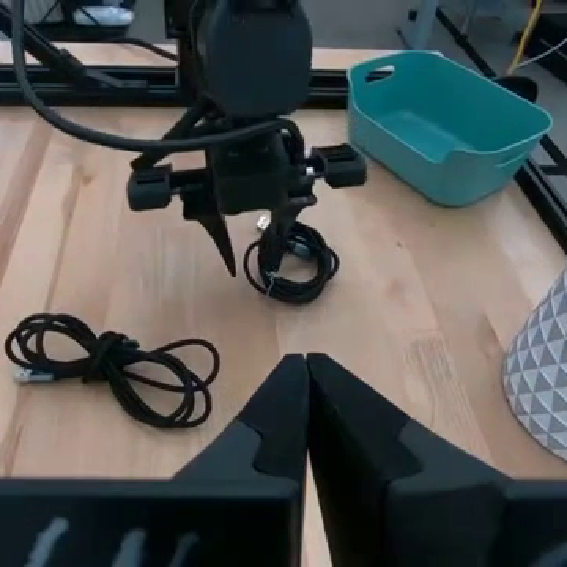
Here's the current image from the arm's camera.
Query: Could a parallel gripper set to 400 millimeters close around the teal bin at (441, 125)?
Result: yes
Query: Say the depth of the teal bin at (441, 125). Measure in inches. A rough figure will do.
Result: Maybe 24 inches.
